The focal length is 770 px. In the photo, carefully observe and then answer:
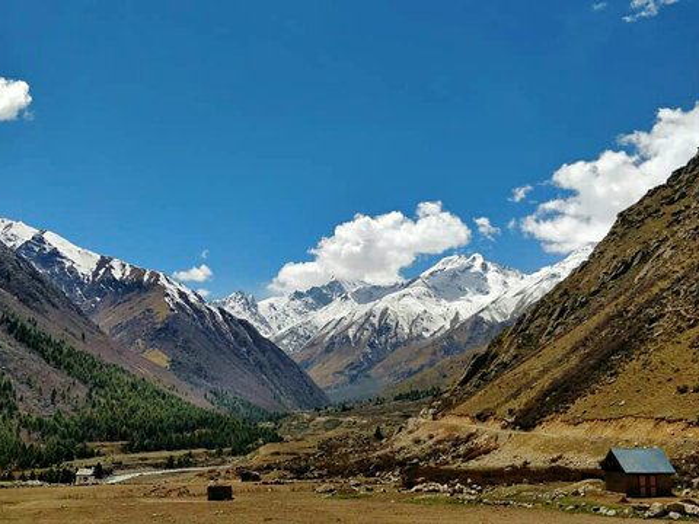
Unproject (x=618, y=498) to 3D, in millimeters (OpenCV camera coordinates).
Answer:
(24580, 21612, 70825)

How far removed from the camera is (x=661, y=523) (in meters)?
55.2

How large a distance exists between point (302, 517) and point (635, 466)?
31.5 m

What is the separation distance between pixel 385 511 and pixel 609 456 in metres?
22.8

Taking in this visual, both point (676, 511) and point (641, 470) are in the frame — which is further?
point (641, 470)

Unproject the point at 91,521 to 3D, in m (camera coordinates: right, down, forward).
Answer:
(-23.71, 23.81, 71.01)

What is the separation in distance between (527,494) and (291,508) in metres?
24.1

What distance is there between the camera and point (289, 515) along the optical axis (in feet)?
234

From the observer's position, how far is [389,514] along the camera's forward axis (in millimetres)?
69325

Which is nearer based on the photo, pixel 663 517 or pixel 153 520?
pixel 663 517

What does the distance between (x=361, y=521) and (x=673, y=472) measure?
30702mm

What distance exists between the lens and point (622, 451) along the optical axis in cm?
7439

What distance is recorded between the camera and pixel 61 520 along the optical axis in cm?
7320

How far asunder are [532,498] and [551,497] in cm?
184

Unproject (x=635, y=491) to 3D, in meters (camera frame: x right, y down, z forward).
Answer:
(26.69, 21.35, 72.20)

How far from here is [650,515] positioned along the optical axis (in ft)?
194

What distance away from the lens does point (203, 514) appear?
75513 millimetres

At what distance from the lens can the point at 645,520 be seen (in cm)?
5732

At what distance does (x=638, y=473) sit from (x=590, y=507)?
9099 mm

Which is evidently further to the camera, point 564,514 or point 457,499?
point 457,499

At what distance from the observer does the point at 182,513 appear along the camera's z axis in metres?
77.6
